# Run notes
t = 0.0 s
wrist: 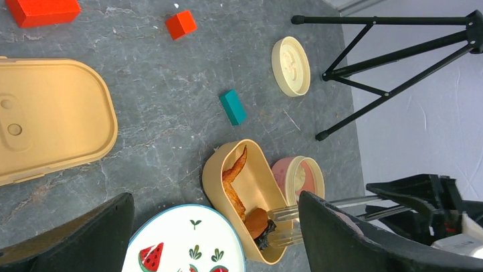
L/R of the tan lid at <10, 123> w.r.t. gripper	Left.
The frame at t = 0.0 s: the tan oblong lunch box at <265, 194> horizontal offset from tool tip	7.9cm to the right.
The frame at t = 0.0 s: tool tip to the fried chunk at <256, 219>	30.7cm.
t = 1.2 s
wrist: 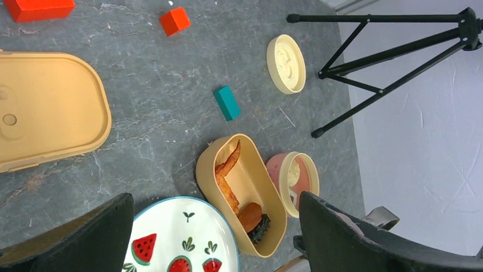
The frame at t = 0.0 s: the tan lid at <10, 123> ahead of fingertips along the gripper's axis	9.6cm.
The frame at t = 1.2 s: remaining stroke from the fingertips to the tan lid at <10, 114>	11.1cm.
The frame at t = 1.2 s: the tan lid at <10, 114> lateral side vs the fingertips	Left.
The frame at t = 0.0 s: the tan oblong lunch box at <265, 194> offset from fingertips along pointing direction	17.9cm.
